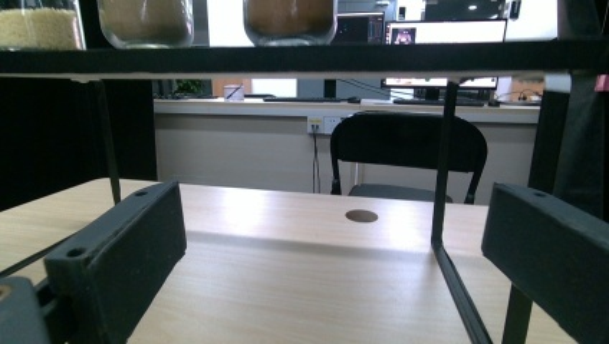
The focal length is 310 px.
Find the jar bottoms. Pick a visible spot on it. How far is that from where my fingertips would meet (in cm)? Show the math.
Where the fingertips would meet: at (328, 188), depth ~ 11.2 cm
Jar bottoms: at (289, 17), depth ~ 17.7 cm
Ahead = object depth - fingertip depth = 17.7 - 11.2 = 6.5 cm
Right of the fingertips ~ -1.7 cm
Down from the fingertips ~ -9.4 cm
Total distance = sqrt(ahead**2 + right**2 + down**2) = sqrt(6.5**2 + (-1.7)**2 + (-9.4)**2) = 11.6 cm
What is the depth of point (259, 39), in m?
0.189
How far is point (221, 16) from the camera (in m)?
4.467
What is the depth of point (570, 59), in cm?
15.5
